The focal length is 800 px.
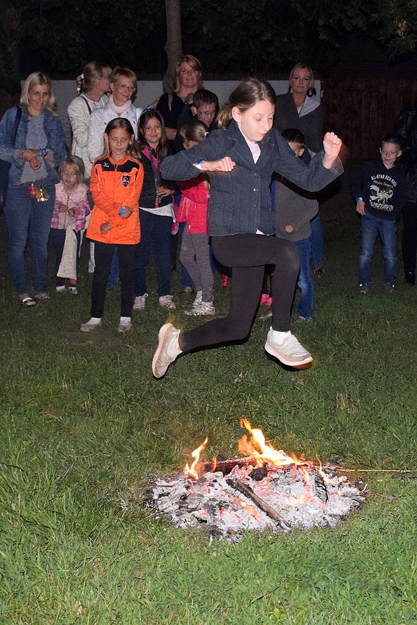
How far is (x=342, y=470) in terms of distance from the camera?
15.8ft

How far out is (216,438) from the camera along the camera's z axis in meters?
5.24

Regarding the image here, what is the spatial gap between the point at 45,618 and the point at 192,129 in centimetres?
533

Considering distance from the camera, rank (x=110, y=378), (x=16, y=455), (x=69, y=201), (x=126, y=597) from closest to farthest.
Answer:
(x=126, y=597)
(x=16, y=455)
(x=110, y=378)
(x=69, y=201)

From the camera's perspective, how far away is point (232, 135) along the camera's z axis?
491cm

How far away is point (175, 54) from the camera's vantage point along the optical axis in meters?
13.3

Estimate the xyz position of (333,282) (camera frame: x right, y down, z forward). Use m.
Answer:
(1.48, -0.35, 9.45)

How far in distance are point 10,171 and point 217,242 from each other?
4.00 m

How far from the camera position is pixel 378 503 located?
14.4 ft

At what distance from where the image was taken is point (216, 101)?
27.6 ft

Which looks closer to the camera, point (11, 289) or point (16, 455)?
point (16, 455)

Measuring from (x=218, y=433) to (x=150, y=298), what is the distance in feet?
12.3

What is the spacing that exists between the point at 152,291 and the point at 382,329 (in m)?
2.89

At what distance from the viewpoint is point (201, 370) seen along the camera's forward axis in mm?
6543

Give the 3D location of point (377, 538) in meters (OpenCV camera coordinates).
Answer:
(0.86, 1.15, 4.05)

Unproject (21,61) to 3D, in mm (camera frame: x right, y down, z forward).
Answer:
(-6188, -8301, 26344)

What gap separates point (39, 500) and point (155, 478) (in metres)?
0.74

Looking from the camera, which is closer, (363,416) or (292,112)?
(363,416)

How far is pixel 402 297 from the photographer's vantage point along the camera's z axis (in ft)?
28.5

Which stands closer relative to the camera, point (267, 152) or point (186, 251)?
point (267, 152)

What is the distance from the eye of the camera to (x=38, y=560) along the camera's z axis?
387 centimetres

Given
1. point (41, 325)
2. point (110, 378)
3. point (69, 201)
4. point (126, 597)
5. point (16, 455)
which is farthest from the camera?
point (69, 201)

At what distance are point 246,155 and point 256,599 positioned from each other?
8.57ft
